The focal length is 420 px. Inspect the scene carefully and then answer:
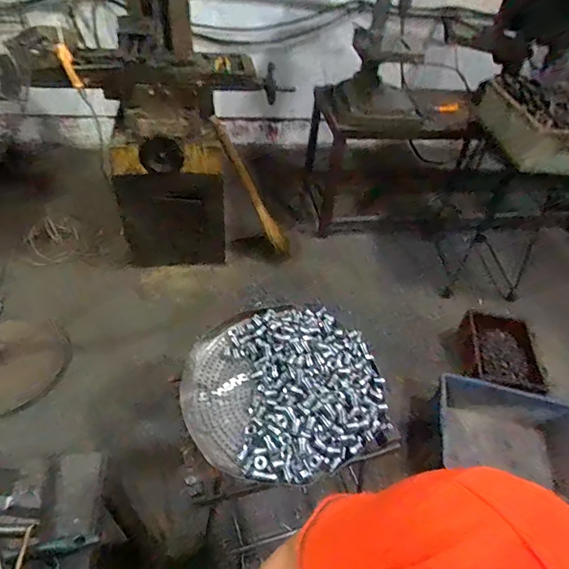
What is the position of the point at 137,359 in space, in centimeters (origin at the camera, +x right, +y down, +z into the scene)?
(-62.0, 31.4, 176.2)

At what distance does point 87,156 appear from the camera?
76.32 inches

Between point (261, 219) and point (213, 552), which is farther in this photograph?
point (261, 219)

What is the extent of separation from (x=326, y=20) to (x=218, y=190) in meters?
1.240

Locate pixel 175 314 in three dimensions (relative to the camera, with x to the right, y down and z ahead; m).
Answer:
(-0.485, 0.134, 1.864)

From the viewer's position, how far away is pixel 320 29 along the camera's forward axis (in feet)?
7.713

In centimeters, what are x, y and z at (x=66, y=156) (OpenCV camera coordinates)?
(-100.3, -58.8, 192.5)

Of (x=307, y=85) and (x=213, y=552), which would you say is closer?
(x=213, y=552)

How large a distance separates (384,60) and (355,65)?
181 millimetres

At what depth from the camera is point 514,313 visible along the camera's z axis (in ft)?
5.755

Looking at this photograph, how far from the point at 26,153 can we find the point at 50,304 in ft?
2.619

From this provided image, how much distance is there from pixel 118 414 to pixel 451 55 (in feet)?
7.772

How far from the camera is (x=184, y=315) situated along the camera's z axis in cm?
187.8

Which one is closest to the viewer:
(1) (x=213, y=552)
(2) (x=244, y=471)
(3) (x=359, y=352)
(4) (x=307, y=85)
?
(2) (x=244, y=471)

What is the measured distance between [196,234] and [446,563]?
1.929 meters

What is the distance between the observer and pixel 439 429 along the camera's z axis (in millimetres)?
1513

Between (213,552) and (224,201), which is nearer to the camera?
(213,552)

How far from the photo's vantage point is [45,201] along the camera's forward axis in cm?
196.9

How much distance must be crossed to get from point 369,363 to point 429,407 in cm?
82.0

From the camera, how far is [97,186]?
1.983 m

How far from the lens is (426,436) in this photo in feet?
5.139

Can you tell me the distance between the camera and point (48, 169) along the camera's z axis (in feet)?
6.392

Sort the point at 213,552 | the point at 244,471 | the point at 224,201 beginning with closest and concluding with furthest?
the point at 244,471 → the point at 213,552 → the point at 224,201
